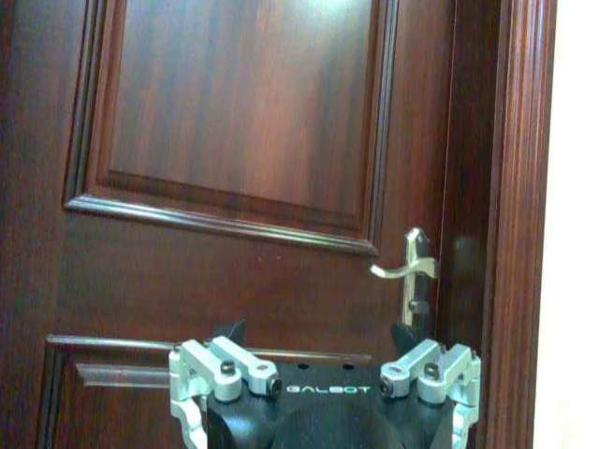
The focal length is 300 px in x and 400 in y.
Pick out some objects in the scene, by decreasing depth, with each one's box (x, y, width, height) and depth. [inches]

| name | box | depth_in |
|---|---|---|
| metal door handle | [370, 228, 69, 111] | 18.0 |
| brown wooden door | [0, 0, 454, 448] | 16.6 |

